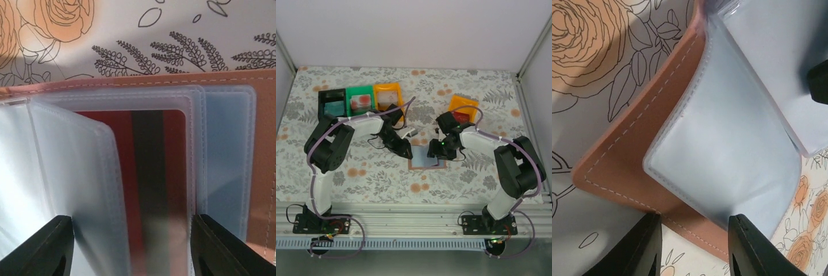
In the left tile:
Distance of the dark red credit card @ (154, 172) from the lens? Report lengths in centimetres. roughly 8.6 cm
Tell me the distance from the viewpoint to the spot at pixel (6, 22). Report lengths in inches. roughly 4.0 in
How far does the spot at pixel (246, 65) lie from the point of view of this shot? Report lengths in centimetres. roughly 7.9 cm
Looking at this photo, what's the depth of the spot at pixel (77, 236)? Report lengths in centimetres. roughly 9.5 cm
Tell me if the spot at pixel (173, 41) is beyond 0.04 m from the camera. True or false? true
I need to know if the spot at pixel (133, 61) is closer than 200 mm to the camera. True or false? true
